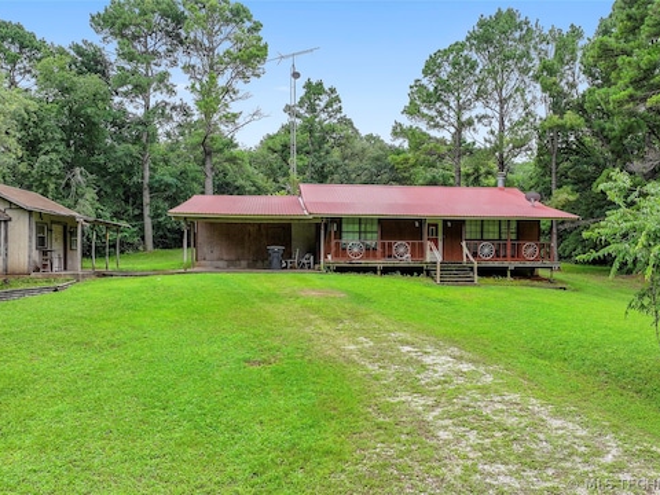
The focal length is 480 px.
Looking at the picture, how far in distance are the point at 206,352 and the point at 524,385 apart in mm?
4943

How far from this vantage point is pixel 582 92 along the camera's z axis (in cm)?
2884

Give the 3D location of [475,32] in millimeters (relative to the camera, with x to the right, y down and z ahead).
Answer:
(9549, -14132, 31284)

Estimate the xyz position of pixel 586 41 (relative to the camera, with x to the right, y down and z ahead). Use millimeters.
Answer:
(16092, -12887, 29559)

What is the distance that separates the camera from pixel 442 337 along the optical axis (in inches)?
378

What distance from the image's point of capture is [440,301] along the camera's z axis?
45.5 feet

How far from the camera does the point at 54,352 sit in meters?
7.95

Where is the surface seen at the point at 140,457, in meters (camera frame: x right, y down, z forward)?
(-1.84, 2.05, 4.79)

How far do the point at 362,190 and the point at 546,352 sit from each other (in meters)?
15.3

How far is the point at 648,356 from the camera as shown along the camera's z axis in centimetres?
870

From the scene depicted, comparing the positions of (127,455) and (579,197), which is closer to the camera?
(127,455)

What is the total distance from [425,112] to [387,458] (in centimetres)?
3080

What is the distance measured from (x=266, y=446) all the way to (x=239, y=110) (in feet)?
106

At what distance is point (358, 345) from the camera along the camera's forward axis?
28.5 feet

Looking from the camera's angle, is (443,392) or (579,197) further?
(579,197)

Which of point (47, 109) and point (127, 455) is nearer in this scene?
point (127, 455)

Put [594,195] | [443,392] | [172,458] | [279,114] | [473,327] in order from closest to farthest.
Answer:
[172,458] → [443,392] → [473,327] → [594,195] → [279,114]

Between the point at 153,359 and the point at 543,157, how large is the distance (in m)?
29.0

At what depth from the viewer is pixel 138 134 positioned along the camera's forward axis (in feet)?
116

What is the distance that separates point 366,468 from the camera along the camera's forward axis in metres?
4.50

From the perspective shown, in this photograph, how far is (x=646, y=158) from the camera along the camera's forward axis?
23.3m

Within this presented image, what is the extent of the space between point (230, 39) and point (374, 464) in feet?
117

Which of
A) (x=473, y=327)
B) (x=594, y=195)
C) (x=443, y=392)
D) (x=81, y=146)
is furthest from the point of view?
(x=81, y=146)
